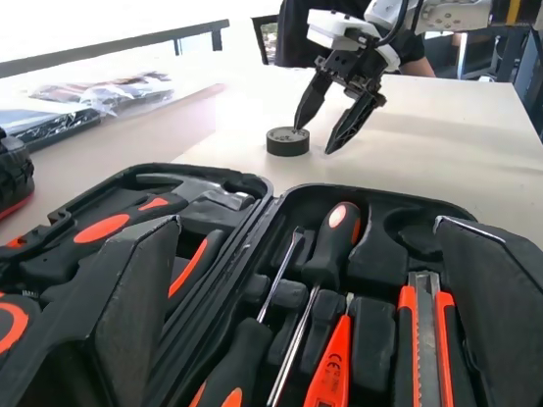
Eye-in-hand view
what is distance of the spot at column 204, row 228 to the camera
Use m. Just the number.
0.263

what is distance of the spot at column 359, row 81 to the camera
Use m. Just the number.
0.376

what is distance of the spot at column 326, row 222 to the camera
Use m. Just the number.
0.263

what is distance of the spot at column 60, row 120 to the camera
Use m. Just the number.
0.480

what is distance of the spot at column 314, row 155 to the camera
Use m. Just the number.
0.422

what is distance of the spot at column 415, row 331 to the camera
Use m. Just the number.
0.183

